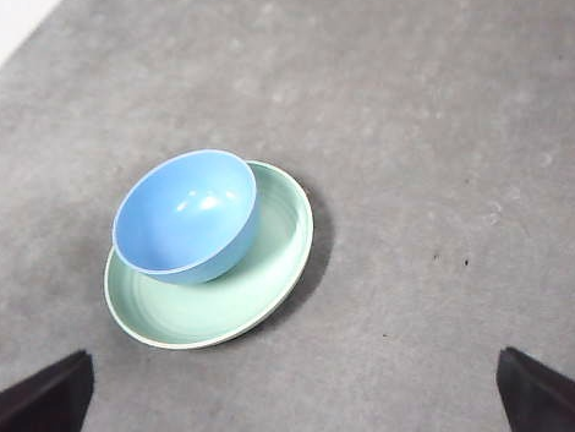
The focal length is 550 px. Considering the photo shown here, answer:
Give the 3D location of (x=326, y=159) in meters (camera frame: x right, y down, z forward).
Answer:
(0.038, -0.055, 0.542)

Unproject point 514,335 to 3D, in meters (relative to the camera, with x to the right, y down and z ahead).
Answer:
(0.159, 0.084, 0.382)

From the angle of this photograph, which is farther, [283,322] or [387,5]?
[387,5]

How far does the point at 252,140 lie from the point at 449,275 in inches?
10.56

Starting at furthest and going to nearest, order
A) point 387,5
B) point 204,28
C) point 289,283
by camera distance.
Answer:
point 204,28 > point 387,5 > point 289,283

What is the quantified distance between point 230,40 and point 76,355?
0.652 m

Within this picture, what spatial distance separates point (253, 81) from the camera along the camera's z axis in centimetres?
65.4

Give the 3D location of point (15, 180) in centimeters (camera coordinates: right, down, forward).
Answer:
(-33.3, -4.3, 68.4)

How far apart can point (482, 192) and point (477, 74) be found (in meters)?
0.148

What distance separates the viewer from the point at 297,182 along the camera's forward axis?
53.6 centimetres

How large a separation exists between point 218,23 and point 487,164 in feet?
1.439

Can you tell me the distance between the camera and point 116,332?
0.497 metres

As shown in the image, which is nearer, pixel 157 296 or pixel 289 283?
pixel 289 283

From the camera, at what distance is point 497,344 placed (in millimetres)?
382

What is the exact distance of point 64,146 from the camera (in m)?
0.696

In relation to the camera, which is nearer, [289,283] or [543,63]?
[289,283]

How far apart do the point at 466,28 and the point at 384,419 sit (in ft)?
1.370

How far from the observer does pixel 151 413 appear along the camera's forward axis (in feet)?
1.433

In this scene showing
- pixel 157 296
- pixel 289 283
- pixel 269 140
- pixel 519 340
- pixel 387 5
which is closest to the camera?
pixel 519 340

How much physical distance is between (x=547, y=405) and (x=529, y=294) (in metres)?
0.325

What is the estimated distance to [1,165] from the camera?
2.338ft

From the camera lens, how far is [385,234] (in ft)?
1.528

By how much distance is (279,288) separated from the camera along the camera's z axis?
0.460 meters
